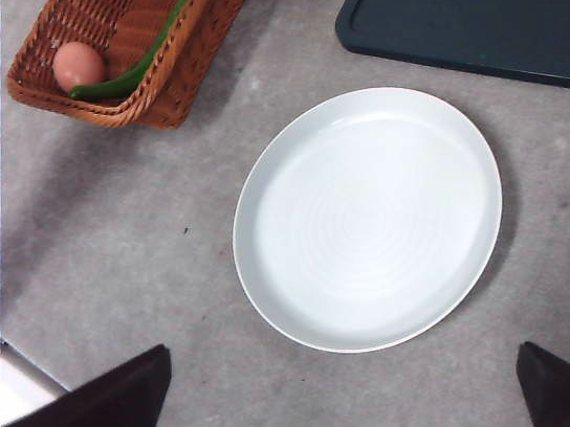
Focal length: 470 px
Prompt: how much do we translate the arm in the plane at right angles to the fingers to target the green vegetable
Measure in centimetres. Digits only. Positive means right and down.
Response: (-18.1, -6.1)

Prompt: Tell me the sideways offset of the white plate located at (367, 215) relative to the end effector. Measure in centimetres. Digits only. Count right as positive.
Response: 1.6

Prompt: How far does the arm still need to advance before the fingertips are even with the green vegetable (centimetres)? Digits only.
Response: 32.7

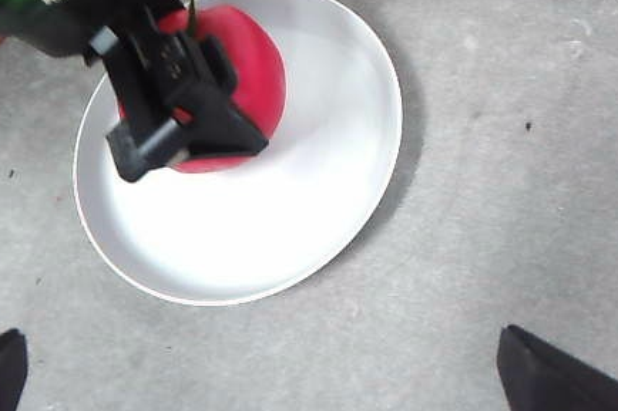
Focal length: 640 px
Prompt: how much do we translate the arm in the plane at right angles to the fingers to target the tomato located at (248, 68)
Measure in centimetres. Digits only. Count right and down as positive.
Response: (-0.7, -1.8)

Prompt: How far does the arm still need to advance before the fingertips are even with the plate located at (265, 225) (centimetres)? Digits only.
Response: 20.0

